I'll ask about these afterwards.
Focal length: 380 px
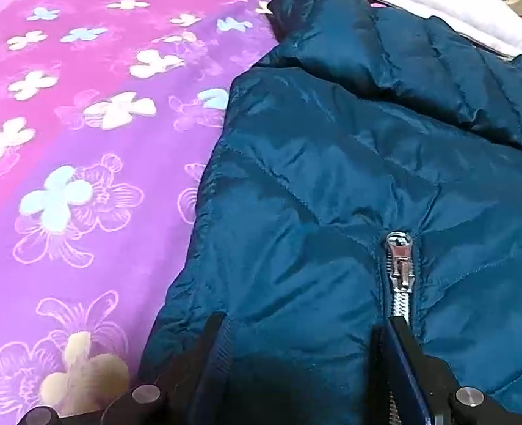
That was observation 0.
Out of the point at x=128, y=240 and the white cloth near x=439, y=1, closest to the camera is the point at x=128, y=240.
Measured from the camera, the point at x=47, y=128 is 185 millimetres away.
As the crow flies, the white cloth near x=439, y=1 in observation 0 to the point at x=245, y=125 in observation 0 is 548 millimetres.
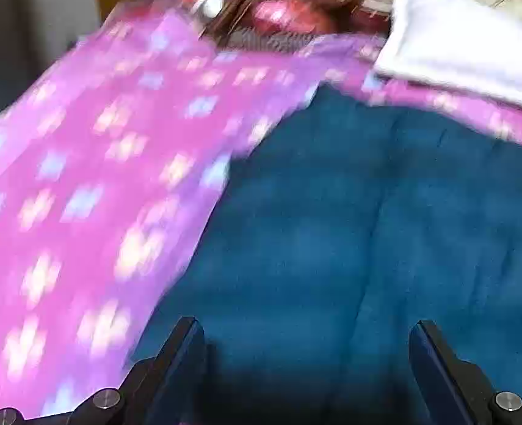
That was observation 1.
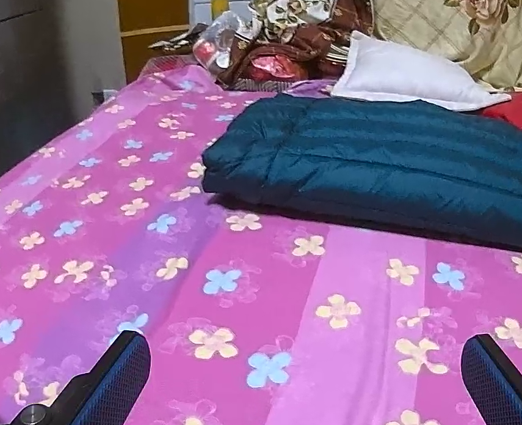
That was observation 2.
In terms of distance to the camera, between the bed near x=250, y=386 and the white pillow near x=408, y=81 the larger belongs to the white pillow.
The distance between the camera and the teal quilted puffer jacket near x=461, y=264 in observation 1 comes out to 167 millimetres.
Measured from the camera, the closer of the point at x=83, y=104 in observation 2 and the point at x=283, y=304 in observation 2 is the point at x=283, y=304 in observation 2.
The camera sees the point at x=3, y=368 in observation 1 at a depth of 214 millimetres.
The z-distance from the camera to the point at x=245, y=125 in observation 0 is 161 millimetres.
